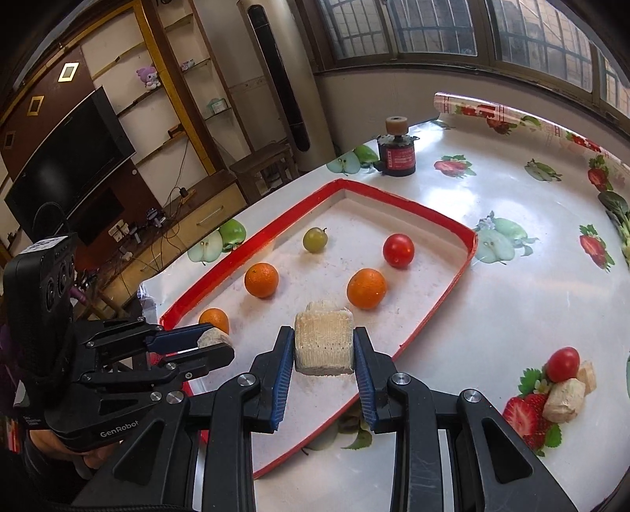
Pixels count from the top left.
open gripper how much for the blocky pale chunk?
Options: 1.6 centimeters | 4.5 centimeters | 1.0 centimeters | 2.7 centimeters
2.7 centimeters
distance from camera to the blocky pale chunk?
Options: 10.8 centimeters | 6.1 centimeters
10.8 centimeters
